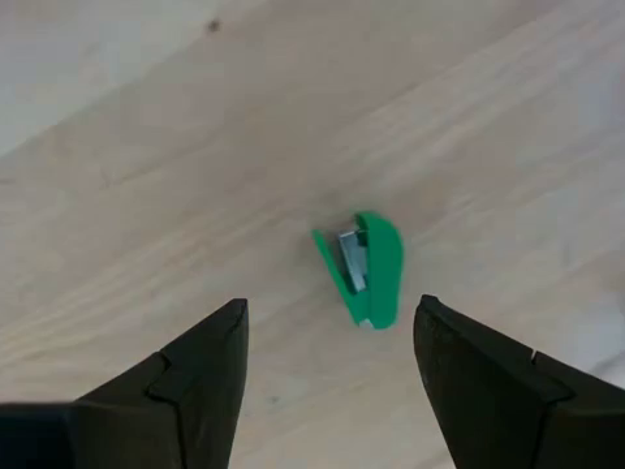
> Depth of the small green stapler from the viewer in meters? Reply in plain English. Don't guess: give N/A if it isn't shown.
I'd say 0.144 m.
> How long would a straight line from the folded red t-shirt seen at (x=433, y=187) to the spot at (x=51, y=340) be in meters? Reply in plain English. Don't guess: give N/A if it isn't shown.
N/A
